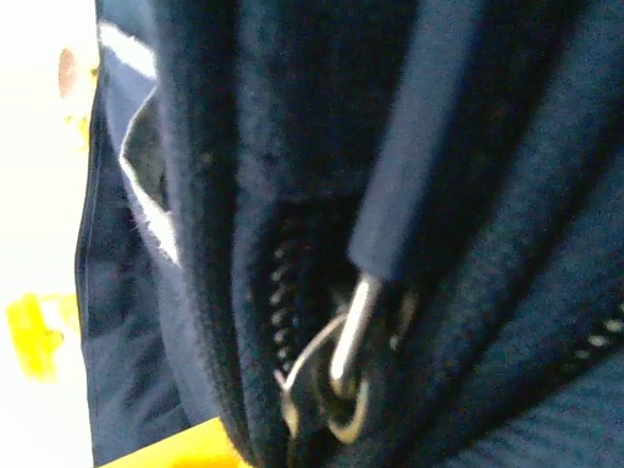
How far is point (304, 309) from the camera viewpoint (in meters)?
0.06

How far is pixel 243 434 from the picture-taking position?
0.07m

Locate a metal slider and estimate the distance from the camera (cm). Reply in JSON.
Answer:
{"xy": [353, 383], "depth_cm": 5.7}

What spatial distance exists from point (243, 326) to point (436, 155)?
3.1 centimetres

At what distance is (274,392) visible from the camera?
0.207 ft

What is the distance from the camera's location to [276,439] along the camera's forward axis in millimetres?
65

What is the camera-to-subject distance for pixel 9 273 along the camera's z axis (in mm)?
447

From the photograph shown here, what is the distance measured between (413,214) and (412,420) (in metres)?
0.03

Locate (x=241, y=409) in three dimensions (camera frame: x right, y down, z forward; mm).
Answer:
(-10, 24, 65)

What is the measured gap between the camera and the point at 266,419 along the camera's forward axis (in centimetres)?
6.4

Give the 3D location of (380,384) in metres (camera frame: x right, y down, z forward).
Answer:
(0.008, 0.018, 0.056)

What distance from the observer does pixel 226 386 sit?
6.4cm

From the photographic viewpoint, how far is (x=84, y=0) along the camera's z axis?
1.420 ft
